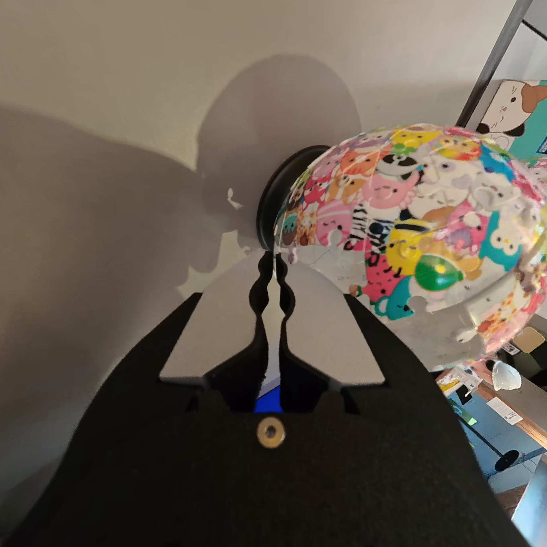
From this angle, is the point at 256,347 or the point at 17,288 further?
the point at 17,288

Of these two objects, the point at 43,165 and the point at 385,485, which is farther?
the point at 43,165

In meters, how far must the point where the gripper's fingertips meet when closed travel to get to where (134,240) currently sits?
0.078

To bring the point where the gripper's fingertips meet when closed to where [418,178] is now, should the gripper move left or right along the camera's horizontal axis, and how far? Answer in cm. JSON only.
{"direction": "right", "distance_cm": 4.9}

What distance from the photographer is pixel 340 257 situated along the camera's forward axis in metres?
0.089

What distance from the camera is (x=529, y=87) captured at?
0.207 metres

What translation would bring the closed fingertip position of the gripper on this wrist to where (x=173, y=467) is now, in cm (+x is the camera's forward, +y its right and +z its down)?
(-9.9, -1.9, 4.7)

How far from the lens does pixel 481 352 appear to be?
0.280 ft

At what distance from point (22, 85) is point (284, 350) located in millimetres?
124

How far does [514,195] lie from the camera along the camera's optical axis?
7.2 centimetres

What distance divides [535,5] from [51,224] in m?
0.378

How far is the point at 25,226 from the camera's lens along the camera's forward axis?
0.322 ft

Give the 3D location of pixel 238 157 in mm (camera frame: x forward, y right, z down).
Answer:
(130, -20, -65)

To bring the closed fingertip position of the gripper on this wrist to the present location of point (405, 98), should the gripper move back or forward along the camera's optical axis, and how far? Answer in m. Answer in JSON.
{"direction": "forward", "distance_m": 0.028}

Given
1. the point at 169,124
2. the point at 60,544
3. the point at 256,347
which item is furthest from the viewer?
the point at 169,124

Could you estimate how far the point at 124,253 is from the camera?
12.6cm

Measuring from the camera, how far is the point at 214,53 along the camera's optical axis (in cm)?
9.9

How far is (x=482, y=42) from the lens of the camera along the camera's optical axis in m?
0.179

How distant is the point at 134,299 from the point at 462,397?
195.48 inches

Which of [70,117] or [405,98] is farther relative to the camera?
[405,98]

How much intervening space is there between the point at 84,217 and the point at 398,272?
137mm

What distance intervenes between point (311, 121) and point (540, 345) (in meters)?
4.607

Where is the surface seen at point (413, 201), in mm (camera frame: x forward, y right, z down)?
(76, 47, -24)

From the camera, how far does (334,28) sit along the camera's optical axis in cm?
11.9

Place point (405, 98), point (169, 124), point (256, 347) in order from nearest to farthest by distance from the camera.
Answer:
point (256, 347)
point (169, 124)
point (405, 98)

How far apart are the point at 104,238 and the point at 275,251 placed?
0.088 meters

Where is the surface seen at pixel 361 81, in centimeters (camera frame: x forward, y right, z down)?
(14.4, 5.5, -12.0)
